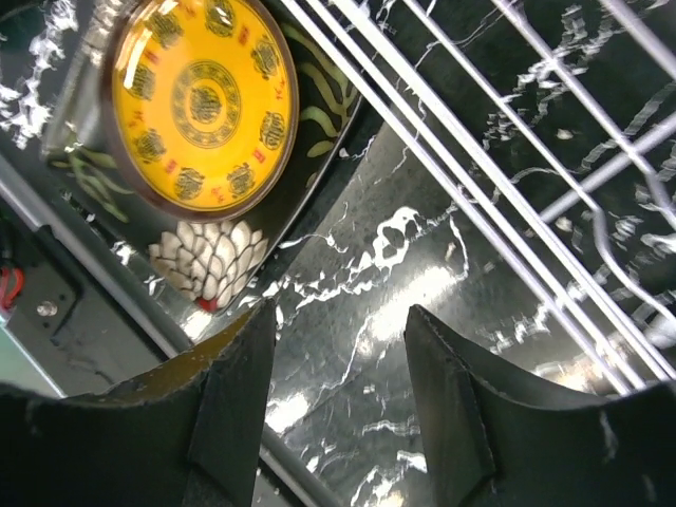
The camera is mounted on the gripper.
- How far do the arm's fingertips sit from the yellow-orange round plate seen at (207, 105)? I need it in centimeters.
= 19
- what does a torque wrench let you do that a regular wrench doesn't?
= it lets you tighten a bolt to a specific set torque.
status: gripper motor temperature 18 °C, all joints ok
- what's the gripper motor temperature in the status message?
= the gripper motor temperature is 18 °c.
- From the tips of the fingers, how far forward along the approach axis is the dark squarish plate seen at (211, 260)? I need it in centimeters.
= 11
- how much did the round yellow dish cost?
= can't tell from the photo
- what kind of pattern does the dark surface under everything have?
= white marble-like veins
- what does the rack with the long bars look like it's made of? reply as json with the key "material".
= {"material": "metal wire"}
